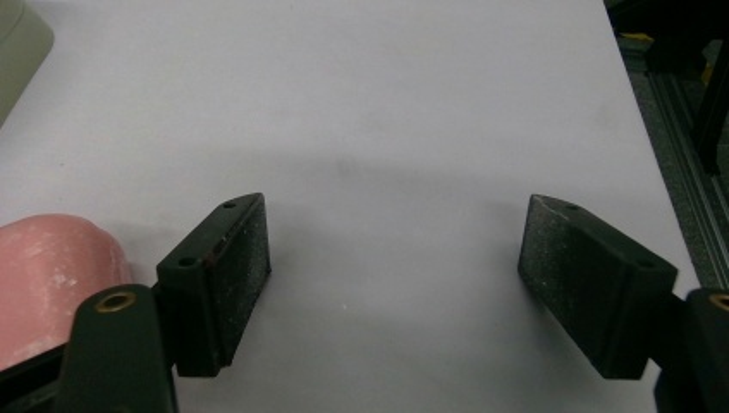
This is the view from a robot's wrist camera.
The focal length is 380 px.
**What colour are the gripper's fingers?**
The gripper's fingers are black.

**closer to camera: pixel x=35, y=80 or pixel x=709, y=42? Answer in JSON.**
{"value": "pixel x=35, y=80"}

**How far is the spot @ x=54, y=281 from pixel x=336, y=303 (mm)? Answer in JSON.**
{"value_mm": 61}

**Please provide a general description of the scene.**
Two dark gripper fingers are held apart over a plain, pale surface. A smooth pink object is partly visible at the left, and part of a pale object appears in the upper left corner. Beyond the right edge of the surface, a darker area with dark structures can be seen.

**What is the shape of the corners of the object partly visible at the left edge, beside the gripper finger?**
Rounded

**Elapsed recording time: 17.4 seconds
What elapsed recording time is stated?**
17.4 seconds

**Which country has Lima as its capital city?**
Lima is the capital city of Peru.

**Tell me the distance from the viewpoint to the spot @ x=54, y=281. I need it in mm. Answer in JSON.**
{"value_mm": 74}

**Which of pixel x=183, y=336 and pixel x=336, y=303 is the camera farther from? Answer in JSON.**
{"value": "pixel x=336, y=303"}

